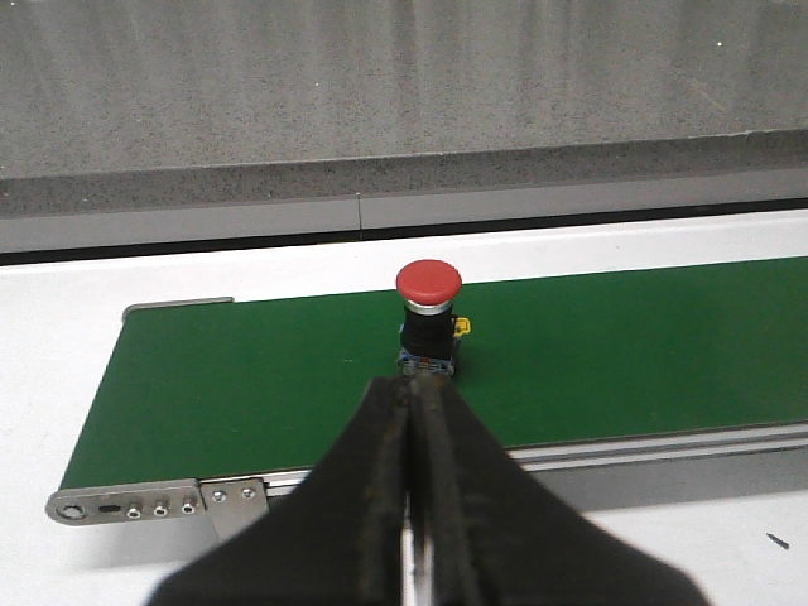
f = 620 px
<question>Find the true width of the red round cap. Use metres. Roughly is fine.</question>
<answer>About 0.04 m</answer>
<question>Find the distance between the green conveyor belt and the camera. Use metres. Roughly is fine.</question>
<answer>About 0.39 m</answer>
